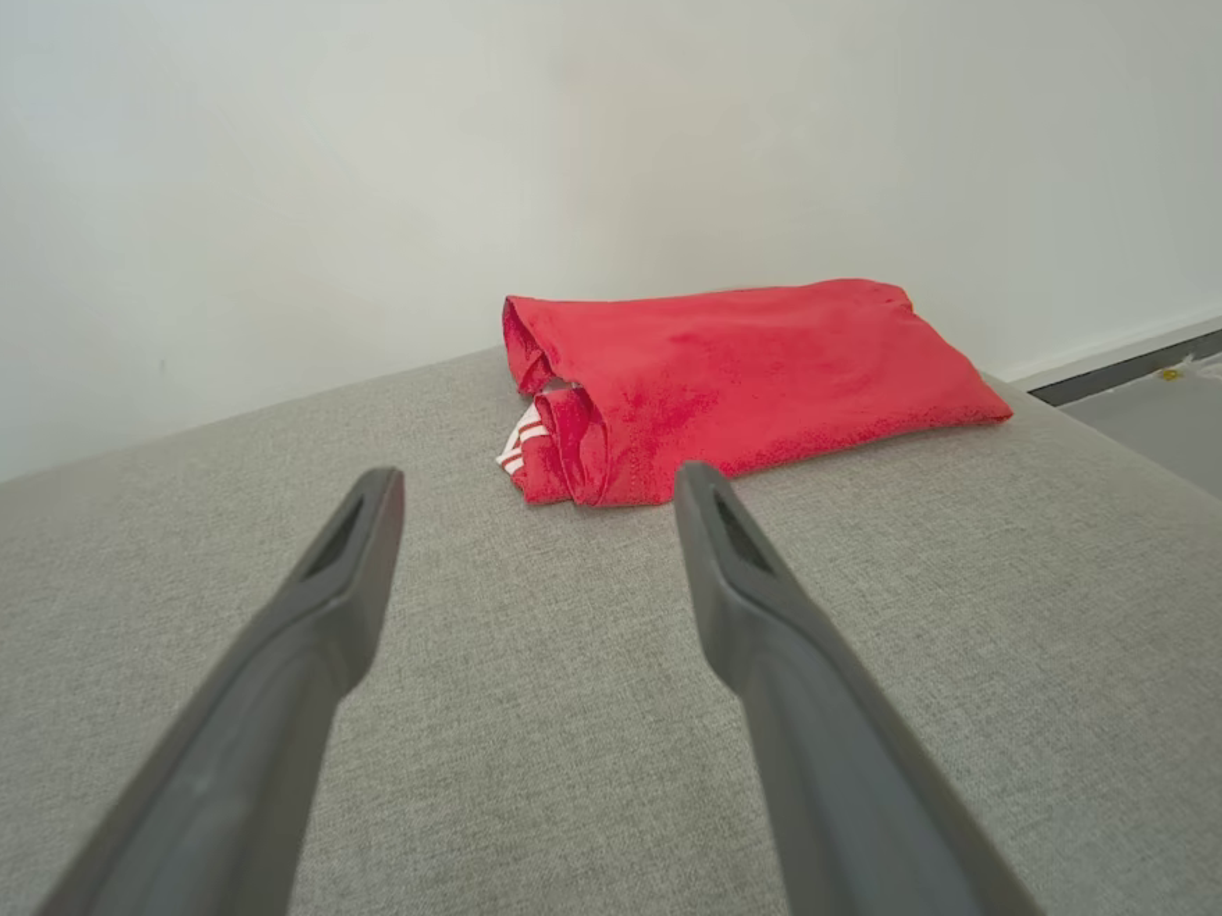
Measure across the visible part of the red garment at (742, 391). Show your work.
Actual size ≈ 20.2 cm
Edge pixels: (535, 402), (982, 379)
Apparent size = √((982 − 535)² + (402 − 379)²) = 448 px
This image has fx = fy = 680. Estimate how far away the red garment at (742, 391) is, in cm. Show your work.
Depth = focal length × actual size ÷ apparent size = 680 × 20.2 ÷ 448 = 30.7 cm
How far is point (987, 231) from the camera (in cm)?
68.1
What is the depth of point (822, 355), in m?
0.319
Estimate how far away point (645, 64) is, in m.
0.538
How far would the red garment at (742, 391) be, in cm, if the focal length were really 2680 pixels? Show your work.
Depth = focal length × actual size ÷ apparent size = 2680 × 20.2 ÷ 448 = 120.8 cm
